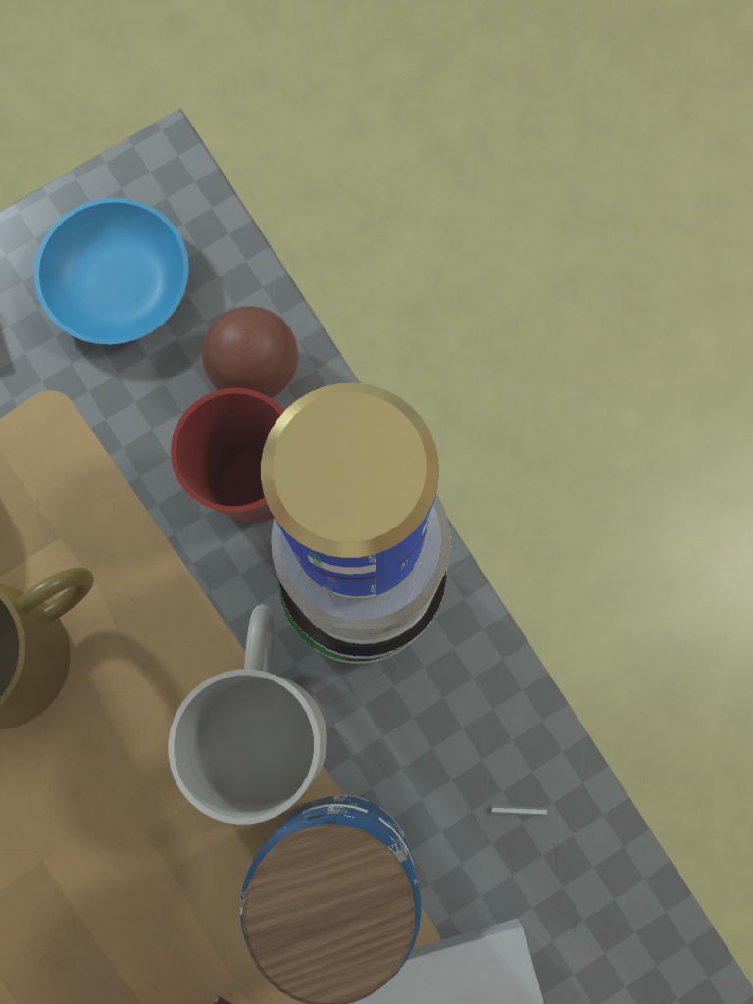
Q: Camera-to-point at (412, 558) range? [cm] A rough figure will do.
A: 41 centimetres
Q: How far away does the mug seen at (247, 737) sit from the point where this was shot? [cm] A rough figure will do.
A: 66 centimetres
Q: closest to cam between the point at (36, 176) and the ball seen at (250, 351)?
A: The ball seen at (250, 351)
